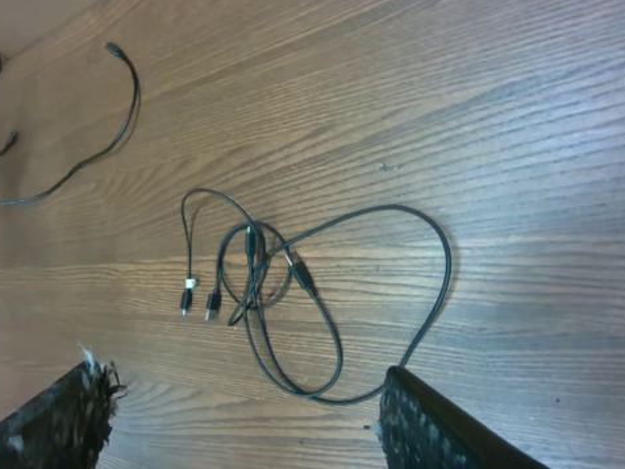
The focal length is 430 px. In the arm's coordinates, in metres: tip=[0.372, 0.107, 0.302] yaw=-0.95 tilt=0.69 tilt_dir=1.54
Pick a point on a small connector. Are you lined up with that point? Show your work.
Small connector: pixel (212, 306)
Spot straight below the gripper: (458, 261)
Offset right in the image ≈ -0.258 m
Offset up in the image ≈ -0.069 m
Image right, in the arm's axes = (cos(yaw), sin(yaw)) = (cos(-0.95), sin(-0.95)) = (0.582, -0.813)
Image up, in the arm's axes = (-sin(yaw), cos(yaw)) = (0.813, 0.582)
Move = offset right · image right + offset up · image up = -0.258 · (0.582, -0.813) + (-0.069) · (0.813, 0.582) = (-0.206, 0.170) m
New position = tip + move = (0.372, 0.107) + (-0.206, 0.170) = (0.166, 0.277) m
Length of the move = √((-0.206)² + 0.170²) = 0.267 m
Lined up (within 0.02 m)? 0.267 ≥ 0.02, so no
